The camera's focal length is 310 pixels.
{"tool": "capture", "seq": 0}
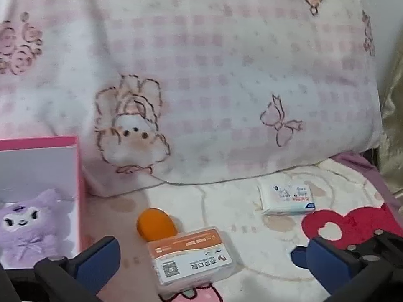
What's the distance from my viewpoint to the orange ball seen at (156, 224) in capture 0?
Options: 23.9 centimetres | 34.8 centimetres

34.8 centimetres

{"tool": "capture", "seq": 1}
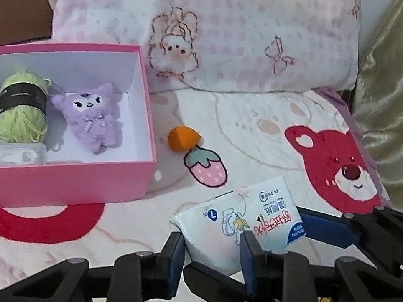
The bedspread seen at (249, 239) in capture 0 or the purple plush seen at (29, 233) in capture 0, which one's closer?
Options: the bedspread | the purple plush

the purple plush

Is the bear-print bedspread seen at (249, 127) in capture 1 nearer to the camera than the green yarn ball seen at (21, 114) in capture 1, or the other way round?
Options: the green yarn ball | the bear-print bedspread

the green yarn ball

